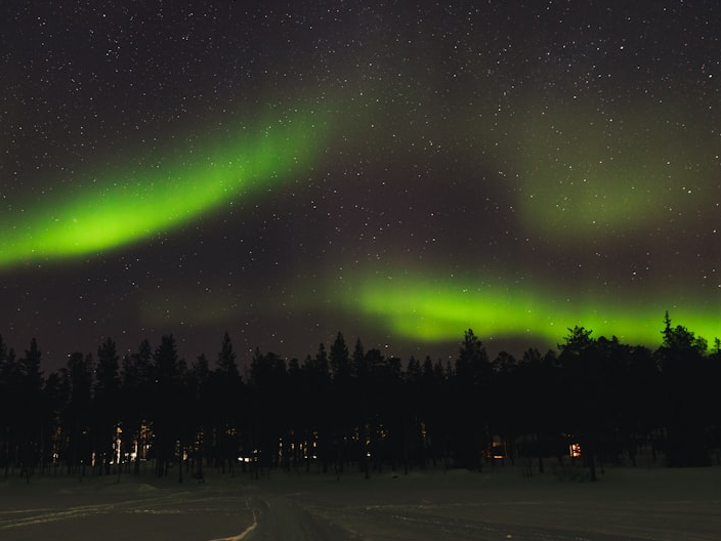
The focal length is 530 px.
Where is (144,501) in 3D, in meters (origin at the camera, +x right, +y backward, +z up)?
(-15.24, -35.86, -16.34)

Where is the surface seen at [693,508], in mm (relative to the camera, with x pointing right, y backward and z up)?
(14013, -23598, -10159)

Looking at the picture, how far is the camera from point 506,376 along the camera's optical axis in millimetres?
78137

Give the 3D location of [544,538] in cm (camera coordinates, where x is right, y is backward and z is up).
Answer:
(501, -1495, -742)

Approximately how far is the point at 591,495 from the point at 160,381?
60.6m

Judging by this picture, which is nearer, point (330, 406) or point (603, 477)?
point (603, 477)

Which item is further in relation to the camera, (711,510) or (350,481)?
(350,481)

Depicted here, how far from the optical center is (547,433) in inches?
2985

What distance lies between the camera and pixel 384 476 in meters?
65.9

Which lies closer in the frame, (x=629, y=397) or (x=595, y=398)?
(x=595, y=398)

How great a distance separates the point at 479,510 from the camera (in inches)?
974

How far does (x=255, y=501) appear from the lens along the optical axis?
114ft

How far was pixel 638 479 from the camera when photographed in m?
48.8

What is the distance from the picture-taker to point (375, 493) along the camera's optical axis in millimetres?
43640

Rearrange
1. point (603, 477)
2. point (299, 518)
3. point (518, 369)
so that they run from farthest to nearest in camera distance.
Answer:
point (518, 369) → point (603, 477) → point (299, 518)

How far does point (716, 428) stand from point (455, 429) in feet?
122

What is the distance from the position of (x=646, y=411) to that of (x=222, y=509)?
66.9 meters

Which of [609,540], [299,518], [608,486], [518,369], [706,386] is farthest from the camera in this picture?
[518,369]

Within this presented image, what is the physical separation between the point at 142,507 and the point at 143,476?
52832mm

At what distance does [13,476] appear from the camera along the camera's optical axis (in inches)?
2904

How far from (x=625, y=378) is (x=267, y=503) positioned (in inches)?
2175

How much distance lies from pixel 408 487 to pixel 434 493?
11859 millimetres

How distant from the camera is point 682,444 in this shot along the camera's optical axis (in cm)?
6288
